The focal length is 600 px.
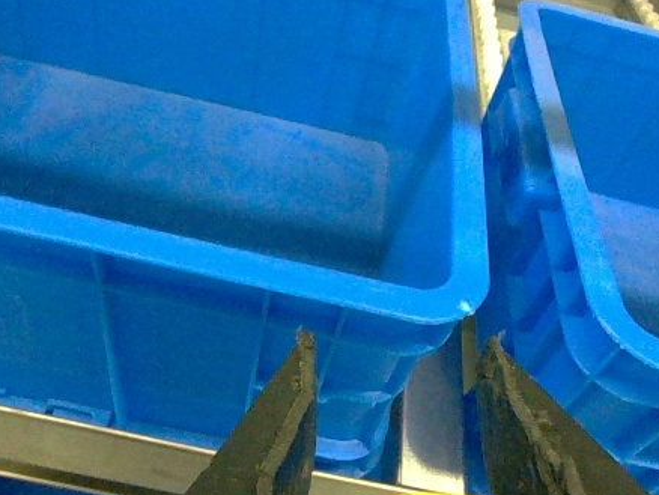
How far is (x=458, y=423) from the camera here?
0.352 m

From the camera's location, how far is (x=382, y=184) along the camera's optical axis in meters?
0.502

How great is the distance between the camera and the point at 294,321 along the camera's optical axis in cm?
23.2

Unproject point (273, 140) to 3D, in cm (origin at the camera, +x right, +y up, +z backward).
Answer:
(-4.8, 8.9, -51.1)

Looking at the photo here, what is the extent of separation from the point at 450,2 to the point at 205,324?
0.287 m

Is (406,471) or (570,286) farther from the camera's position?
(406,471)

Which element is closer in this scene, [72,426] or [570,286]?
[570,286]

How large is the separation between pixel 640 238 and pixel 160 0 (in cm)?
44.3

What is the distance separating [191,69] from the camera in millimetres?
507

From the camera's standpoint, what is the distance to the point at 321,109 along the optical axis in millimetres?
516

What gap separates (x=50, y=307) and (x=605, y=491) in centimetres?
23.0

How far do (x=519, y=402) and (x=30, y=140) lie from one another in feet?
1.555

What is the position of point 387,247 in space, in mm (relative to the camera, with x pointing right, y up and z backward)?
(41, -1, -431)

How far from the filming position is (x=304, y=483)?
0.303ft

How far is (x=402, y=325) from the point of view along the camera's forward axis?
8.94 inches

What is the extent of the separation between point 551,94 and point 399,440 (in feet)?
0.707

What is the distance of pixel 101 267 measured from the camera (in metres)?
0.220

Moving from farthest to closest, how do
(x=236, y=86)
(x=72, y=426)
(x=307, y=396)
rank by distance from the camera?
(x=236, y=86) > (x=72, y=426) > (x=307, y=396)

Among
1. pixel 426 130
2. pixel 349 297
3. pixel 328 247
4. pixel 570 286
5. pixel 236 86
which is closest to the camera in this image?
pixel 349 297

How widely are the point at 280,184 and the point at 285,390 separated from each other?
0.405 metres

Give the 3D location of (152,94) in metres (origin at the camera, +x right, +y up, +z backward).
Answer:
(-0.153, 0.132, -0.524)

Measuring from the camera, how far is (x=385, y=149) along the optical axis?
0.527 m

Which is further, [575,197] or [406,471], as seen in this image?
[406,471]
